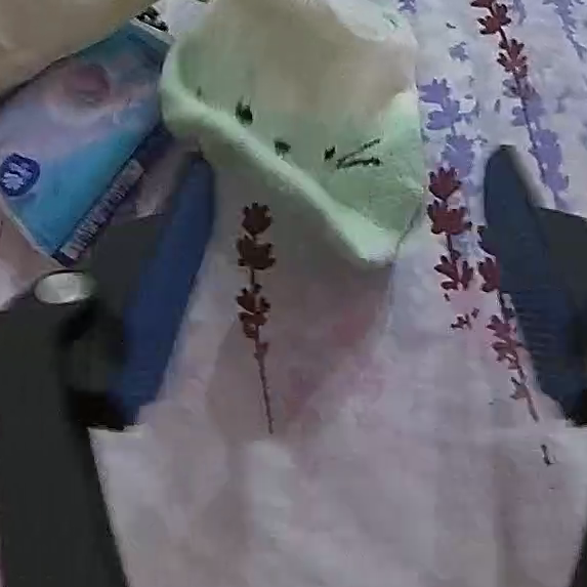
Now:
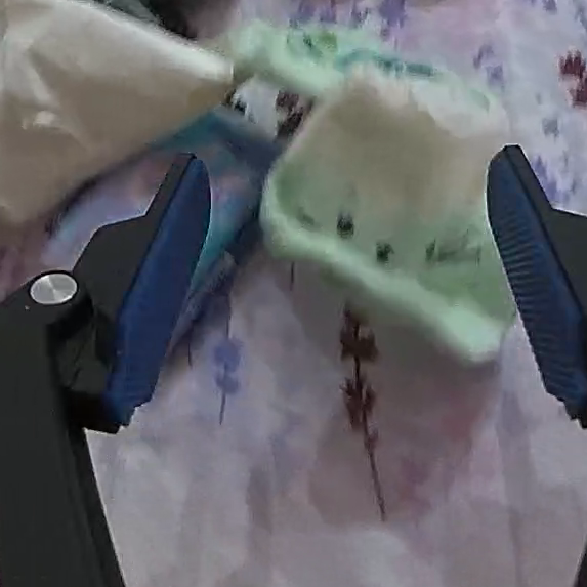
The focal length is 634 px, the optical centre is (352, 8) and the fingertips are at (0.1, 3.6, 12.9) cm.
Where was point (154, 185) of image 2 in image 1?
[73, 93]
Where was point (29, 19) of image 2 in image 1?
out of view
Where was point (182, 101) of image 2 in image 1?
[104, 10]
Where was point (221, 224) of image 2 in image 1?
[131, 129]
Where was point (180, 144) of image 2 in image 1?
[101, 54]
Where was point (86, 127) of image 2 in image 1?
[14, 35]
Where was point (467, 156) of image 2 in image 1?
[369, 65]
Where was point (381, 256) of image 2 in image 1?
[279, 150]
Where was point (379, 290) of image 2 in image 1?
[275, 180]
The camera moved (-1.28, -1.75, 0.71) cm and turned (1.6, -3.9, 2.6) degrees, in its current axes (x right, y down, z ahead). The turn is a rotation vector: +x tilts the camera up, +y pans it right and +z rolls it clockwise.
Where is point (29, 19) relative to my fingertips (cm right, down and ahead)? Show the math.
Match in image 1: out of view, so can't triangulate
Estimated depth ≈ 18.0 cm
Right of the camera ≈ -10.1 cm
Down from the camera ≈ 0.3 cm
From the fingertips = (right, down, depth) - fingertips = (-10.1, 0.3, 18.0) - (0.1, 3.6, 12.9) = (-10.2, -3.3, 5.1) cm
Would the fingertips close on that exact spot? no
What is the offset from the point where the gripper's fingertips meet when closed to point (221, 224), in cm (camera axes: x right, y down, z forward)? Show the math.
Match in image 1: (131, 129)
Lens distortion: too large to triangulate
Estimated depth ≈ 16.2 cm
Right of the camera ≈ -3.5 cm
Down from the camera ≈ 5.8 cm
From the fingertips = (right, down, depth) - fingertips = (-3.5, 5.8, 16.2) - (0.1, 3.6, 12.9) = (-3.6, 2.2, 3.3) cm
Would the fingertips close on that exact spot? no
